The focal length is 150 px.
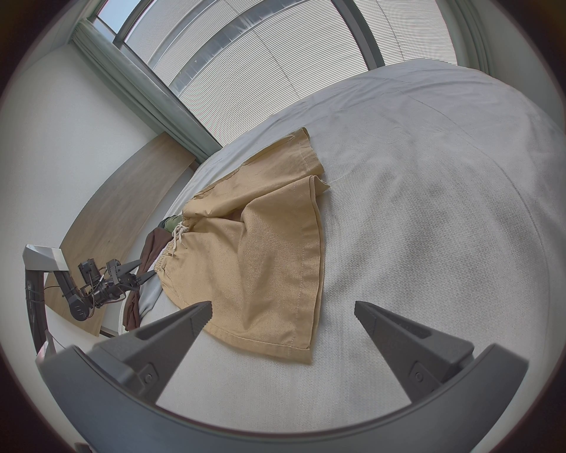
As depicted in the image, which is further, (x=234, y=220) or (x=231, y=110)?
(x=231, y=110)

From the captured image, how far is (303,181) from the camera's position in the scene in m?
0.17

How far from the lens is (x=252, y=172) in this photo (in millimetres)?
348

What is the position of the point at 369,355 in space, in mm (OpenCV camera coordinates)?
(66, 97, 84)

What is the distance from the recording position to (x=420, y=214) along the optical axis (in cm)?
11.5

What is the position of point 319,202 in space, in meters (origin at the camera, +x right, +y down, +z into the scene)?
(0.050, -0.033, 0.203)

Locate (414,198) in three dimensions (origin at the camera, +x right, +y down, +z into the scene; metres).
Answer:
(0.136, -0.029, 0.126)

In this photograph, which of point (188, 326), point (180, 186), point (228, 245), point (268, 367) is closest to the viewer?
point (188, 326)

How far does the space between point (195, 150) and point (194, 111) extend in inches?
13.27

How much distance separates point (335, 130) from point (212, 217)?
32.6cm

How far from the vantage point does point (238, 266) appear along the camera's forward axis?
8.89 inches

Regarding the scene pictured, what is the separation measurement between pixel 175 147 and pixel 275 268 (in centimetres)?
147.5

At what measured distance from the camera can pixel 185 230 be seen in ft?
1.25

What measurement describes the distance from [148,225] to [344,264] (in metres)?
1.15

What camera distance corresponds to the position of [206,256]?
0.944 ft

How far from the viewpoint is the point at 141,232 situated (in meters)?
0.75

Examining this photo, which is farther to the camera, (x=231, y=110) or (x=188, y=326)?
(x=231, y=110)

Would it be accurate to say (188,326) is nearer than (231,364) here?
Yes

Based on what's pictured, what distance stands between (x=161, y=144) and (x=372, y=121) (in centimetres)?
146.2

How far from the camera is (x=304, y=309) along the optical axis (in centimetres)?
13.3

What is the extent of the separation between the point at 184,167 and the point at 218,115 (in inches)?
20.31

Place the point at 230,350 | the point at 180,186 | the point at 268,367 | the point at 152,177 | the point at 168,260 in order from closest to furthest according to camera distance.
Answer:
the point at 268,367 → the point at 230,350 → the point at 168,260 → the point at 152,177 → the point at 180,186

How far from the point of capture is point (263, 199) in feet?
0.66
